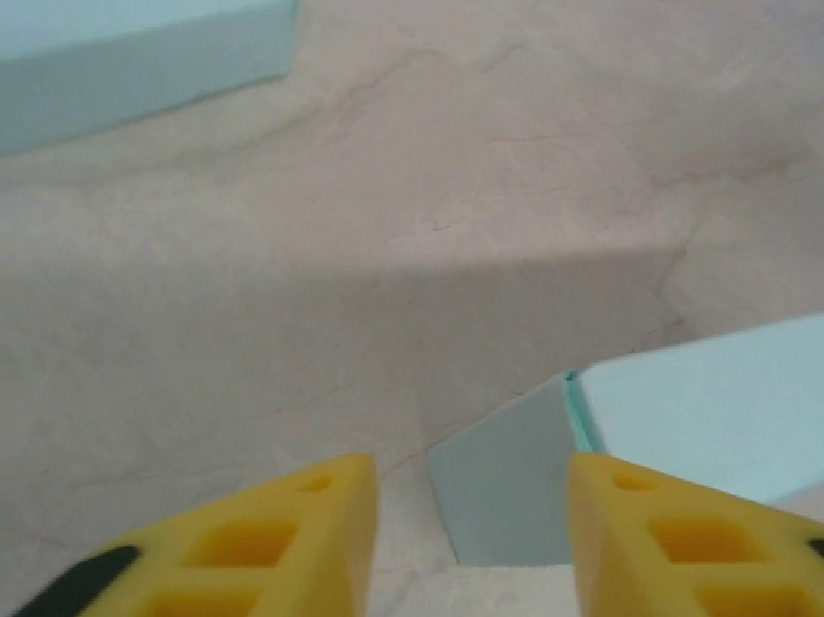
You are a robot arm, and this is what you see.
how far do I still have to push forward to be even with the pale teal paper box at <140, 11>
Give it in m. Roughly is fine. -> ~0.15 m
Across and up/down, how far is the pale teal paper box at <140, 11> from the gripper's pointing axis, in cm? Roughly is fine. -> left: 11 cm; up: 6 cm
